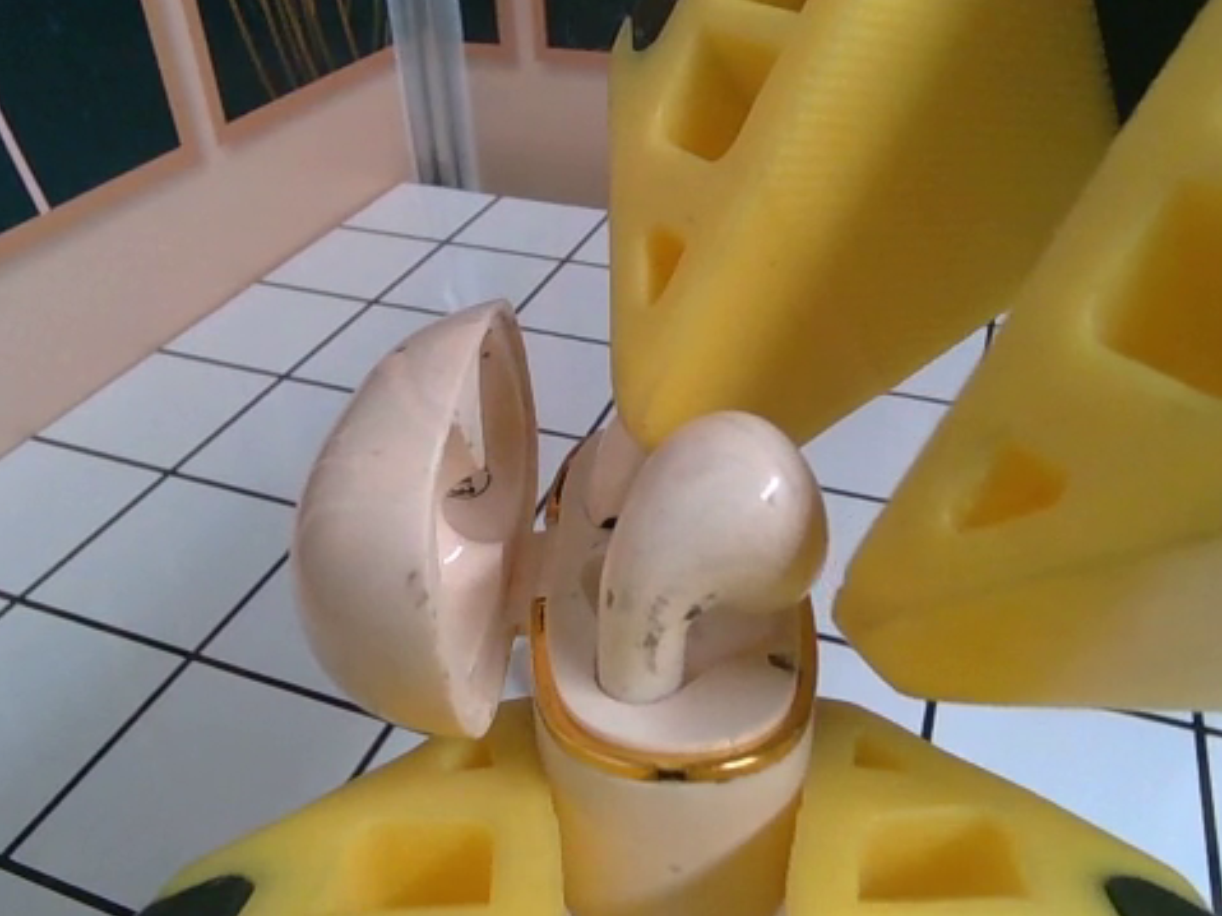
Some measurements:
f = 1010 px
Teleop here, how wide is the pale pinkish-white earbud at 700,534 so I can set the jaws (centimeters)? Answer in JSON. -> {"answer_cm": 1.2}
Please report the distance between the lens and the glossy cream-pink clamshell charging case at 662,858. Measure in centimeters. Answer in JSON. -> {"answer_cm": 7.2}
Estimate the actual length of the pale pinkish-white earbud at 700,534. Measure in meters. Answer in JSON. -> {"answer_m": 0.018}
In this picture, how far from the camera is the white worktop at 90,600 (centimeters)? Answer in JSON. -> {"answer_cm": 46.0}
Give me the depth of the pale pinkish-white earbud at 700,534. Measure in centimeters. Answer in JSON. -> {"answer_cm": 6.9}
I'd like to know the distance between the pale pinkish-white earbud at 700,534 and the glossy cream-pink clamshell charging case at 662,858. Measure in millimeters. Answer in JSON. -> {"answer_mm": 24}
